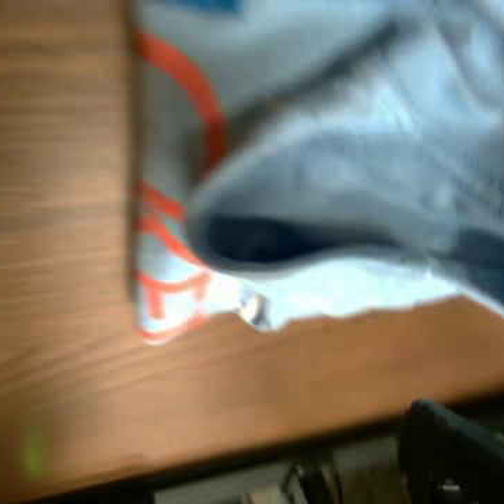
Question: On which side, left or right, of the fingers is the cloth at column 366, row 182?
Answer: Confirmed: right.

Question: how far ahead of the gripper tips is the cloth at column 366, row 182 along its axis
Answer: Still 8cm.

